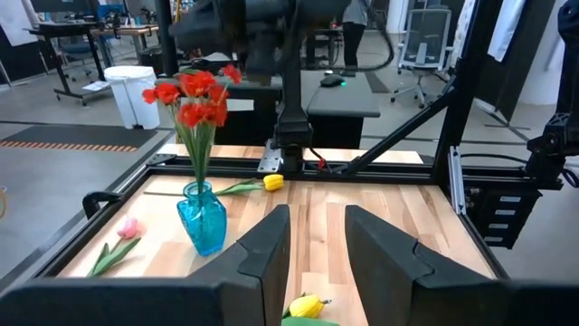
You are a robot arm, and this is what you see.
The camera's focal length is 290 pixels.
Input: Fingertips to the red blossom spray at 194,94, what's the distance?
Output: roughly 393 millimetres
